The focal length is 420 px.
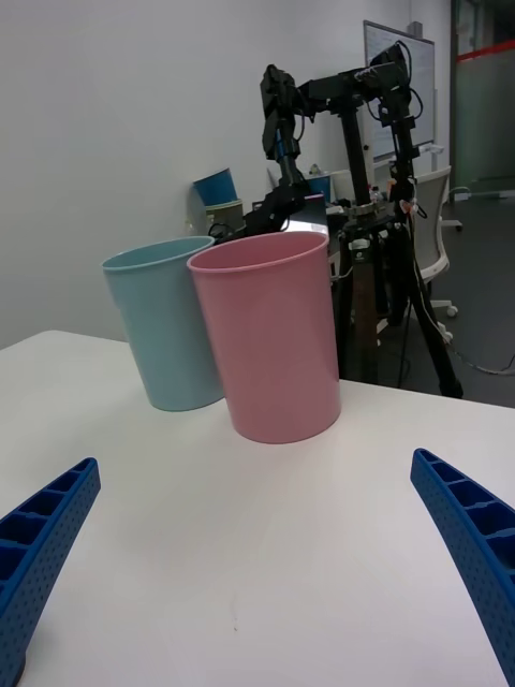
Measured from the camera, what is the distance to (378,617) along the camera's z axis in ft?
0.997

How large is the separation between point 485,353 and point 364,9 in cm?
306.9

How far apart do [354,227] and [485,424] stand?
21.71 inches

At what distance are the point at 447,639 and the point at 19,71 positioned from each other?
6.184 feet

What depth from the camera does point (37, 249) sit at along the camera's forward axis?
5.097ft

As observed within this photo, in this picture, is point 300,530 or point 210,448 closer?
point 300,530

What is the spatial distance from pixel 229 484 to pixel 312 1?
347.1 cm

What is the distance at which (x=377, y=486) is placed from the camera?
418 millimetres

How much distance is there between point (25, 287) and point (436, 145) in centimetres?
516.9

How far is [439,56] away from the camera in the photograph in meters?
5.147

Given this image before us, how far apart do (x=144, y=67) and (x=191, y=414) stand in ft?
6.082

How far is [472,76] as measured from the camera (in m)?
5.557

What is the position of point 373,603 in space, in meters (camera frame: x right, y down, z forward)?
(0.091, 0.193, 0.313)

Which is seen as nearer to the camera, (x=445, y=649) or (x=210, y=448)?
(x=445, y=649)

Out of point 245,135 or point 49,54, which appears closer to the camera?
point 49,54

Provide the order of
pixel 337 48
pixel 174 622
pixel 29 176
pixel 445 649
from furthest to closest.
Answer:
pixel 337 48 > pixel 29 176 > pixel 174 622 > pixel 445 649

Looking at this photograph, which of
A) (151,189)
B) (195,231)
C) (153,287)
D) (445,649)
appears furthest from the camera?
(195,231)

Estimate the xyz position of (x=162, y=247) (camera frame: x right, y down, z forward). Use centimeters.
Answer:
(-14.3, -15.7, 66.8)

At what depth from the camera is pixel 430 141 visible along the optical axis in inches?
188.02

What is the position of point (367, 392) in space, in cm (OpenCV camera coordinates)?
(15.6, 6.2, 57.6)

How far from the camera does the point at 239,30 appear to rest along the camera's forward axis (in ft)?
7.516

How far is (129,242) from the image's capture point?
6.151ft

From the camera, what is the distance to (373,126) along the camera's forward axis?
10.286ft
